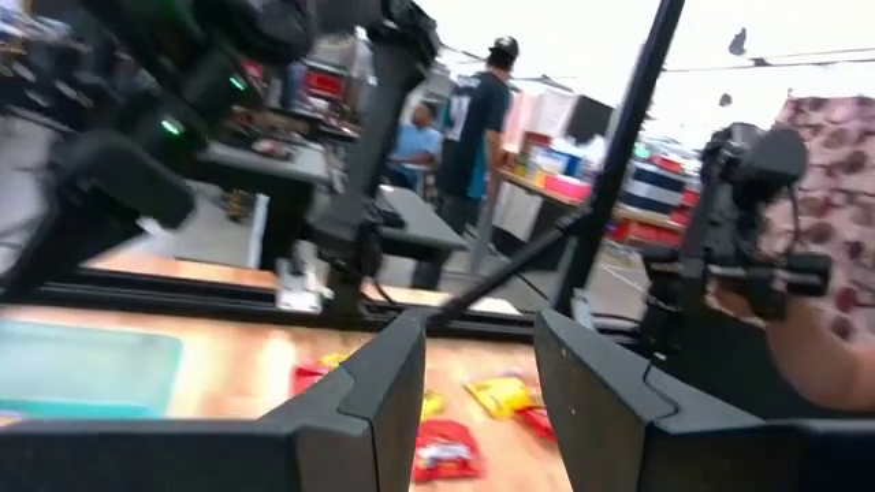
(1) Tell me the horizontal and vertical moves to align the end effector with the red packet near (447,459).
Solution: left by 0.5 centimeters; down by 26.5 centimeters
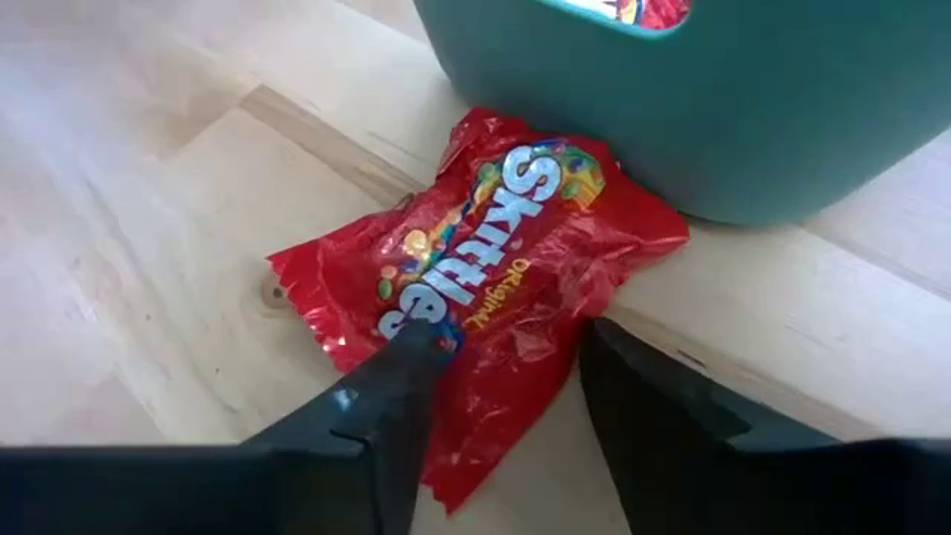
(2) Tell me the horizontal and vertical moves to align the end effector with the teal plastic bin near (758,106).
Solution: right by 3.5 centimeters; up by 5.3 centimeters
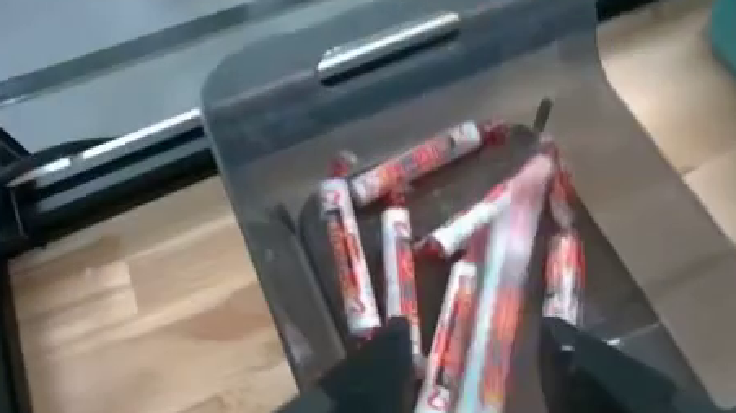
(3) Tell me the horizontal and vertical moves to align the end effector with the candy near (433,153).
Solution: left by 0.9 centimeters; up by 1.5 centimeters
